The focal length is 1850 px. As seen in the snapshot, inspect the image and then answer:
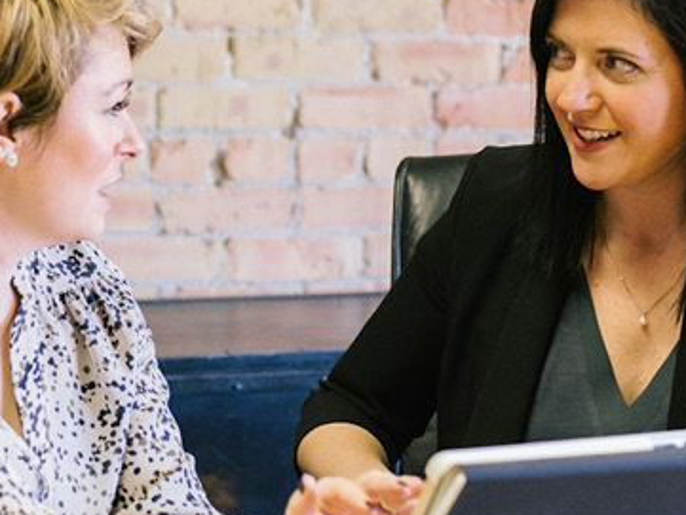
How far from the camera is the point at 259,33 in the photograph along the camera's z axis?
2.79 metres

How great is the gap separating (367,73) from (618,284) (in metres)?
1.04

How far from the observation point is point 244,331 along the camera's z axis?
2537 millimetres

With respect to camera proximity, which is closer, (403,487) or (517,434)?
(403,487)

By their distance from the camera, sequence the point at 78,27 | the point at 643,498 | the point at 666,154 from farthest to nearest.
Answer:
the point at 666,154, the point at 78,27, the point at 643,498

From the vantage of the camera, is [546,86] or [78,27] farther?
[546,86]

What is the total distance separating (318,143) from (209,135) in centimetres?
18

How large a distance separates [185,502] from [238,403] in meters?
0.78

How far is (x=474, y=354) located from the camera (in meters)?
1.91

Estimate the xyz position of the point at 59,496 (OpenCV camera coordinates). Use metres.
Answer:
(-0.23, 0.19, 1.49)

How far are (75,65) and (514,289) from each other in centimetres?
67

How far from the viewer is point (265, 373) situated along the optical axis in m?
2.37

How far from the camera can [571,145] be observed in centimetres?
182

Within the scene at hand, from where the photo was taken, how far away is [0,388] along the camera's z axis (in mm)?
1488

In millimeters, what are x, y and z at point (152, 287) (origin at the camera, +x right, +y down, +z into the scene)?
(-287, 46, 2777)

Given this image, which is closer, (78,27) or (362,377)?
(78,27)

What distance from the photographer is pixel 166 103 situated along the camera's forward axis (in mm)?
2746

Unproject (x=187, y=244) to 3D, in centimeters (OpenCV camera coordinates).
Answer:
(-24, -2, 279)

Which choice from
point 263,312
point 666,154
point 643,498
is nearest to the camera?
point 643,498

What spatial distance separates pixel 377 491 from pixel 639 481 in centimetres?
22

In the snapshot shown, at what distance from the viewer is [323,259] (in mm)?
2877

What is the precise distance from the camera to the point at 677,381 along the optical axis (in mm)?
1782

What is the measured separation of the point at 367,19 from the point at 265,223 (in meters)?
0.35
